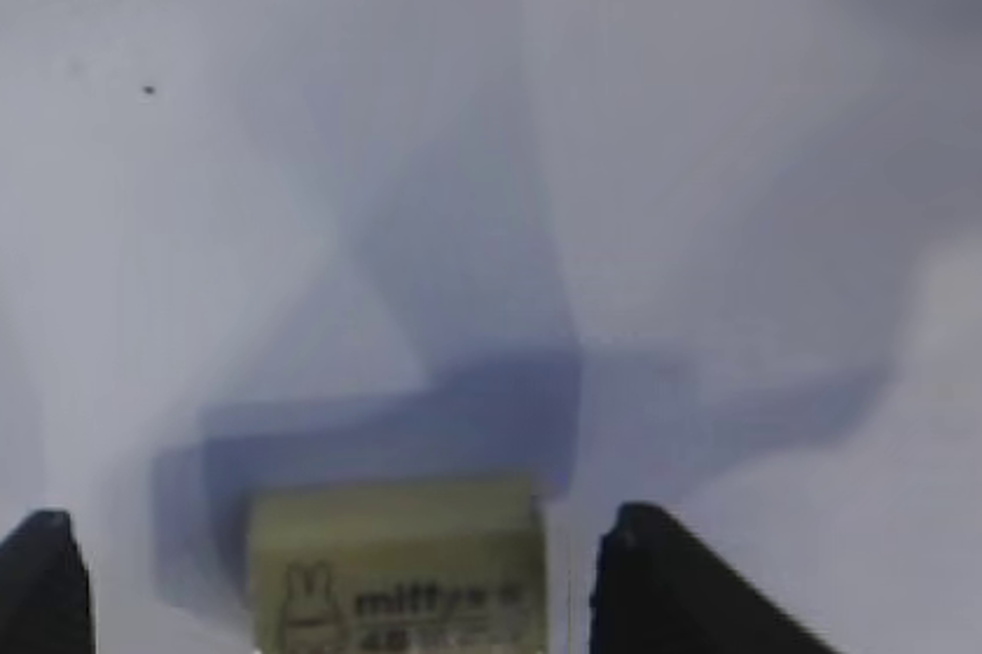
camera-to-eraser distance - 0.12 m.
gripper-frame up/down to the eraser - Down 0.01 m.
